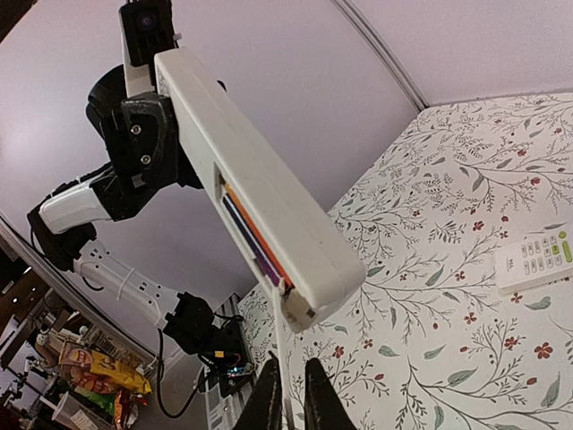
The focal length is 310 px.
which is nearer, the surface at (93, 302) or the surface at (44, 105) Answer: The surface at (44, 105).
If I'm looking through this camera, how far away is the surface at (143, 215)? Answer: 651mm.
Give me the depth of the surface at (470, 168). Answer: 437mm.
Is the surface at (60, 173) nearer to the point the photo was taken from than the surface at (395, 344)? Answer: No.
Under 1000mm from the camera, the surface at (372, 32)? Answer: Yes.
Roughly how far is the surface at (372, 32) from the surface at (60, 173) in the actual scene? Answer: 860mm.
